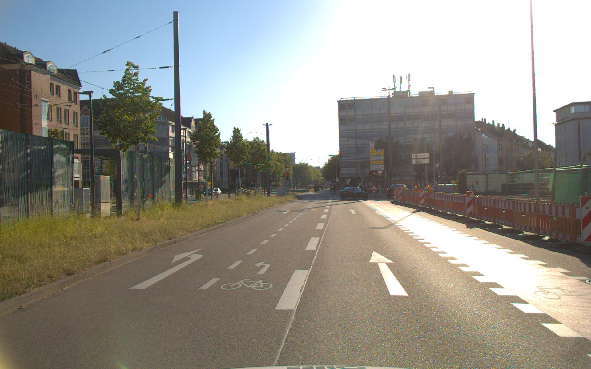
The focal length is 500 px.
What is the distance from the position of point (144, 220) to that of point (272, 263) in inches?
388

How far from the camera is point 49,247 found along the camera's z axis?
1101cm

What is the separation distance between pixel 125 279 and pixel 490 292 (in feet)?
19.6

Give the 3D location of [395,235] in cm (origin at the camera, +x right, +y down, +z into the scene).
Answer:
(301, 164, 1581)

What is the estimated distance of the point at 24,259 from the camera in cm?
963

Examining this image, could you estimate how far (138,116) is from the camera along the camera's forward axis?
18.4 meters

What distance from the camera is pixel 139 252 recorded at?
35.7 ft

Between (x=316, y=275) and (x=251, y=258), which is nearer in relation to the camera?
(x=316, y=275)

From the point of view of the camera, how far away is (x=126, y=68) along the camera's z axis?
1835 cm

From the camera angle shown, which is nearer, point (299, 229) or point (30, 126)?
point (299, 229)

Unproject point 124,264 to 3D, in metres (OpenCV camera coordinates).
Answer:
(-3.50, 1.58, 9.89)

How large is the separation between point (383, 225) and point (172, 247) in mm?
9554

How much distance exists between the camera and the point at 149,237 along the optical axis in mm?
13551

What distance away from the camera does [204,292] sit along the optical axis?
7271 millimetres

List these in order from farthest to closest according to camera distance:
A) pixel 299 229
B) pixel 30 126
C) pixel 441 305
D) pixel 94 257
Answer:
pixel 30 126
pixel 299 229
pixel 94 257
pixel 441 305

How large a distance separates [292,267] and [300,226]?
10110mm

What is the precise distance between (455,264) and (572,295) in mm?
2885

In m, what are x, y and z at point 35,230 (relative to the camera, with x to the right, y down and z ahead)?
(-6.72, 1.18, 12.59)

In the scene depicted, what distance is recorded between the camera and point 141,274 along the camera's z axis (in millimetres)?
8825

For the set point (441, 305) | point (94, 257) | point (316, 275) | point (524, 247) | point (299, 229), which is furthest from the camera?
point (299, 229)

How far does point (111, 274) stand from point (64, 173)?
8.49 meters

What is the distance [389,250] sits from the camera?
473 inches

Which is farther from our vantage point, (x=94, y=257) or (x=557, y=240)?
(x=557, y=240)
